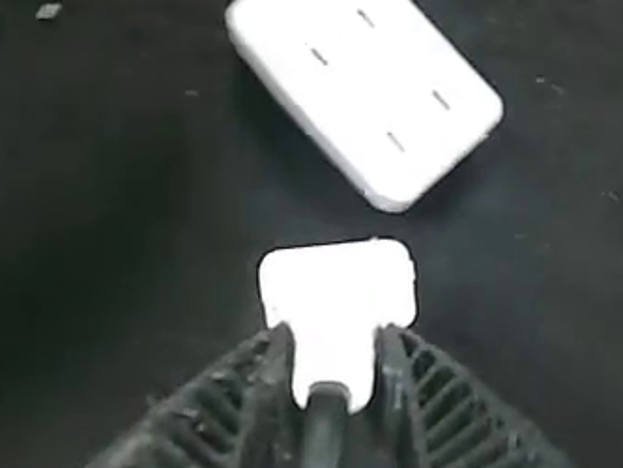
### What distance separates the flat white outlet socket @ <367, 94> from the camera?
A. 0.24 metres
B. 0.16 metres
B

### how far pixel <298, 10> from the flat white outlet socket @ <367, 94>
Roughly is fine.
0.02 metres.

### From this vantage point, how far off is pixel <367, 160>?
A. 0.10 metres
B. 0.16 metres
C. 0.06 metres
B

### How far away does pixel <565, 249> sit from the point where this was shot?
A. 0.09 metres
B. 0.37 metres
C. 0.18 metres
C

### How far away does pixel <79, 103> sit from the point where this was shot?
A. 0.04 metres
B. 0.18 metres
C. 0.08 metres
B

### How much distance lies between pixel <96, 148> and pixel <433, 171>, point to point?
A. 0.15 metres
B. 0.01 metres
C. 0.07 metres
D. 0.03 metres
C

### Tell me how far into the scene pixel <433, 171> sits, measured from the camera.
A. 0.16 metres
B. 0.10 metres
A

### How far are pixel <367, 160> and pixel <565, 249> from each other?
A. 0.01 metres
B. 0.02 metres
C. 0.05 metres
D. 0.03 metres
C

